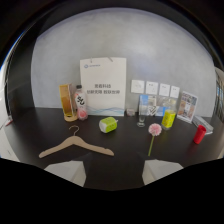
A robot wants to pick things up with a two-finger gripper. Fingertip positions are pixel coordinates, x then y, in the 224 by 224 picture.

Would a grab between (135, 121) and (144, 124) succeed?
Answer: No

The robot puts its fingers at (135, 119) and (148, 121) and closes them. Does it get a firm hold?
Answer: Yes

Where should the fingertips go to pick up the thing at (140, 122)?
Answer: [[136, 118], [146, 121]]

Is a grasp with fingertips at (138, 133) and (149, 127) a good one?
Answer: No

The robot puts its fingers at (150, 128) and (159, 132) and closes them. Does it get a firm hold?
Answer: No

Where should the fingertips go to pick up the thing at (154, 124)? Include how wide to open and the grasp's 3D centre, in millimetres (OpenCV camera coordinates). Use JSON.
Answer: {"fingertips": [[146, 127], [162, 133]], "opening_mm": 89, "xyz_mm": [206, 86, 380]}

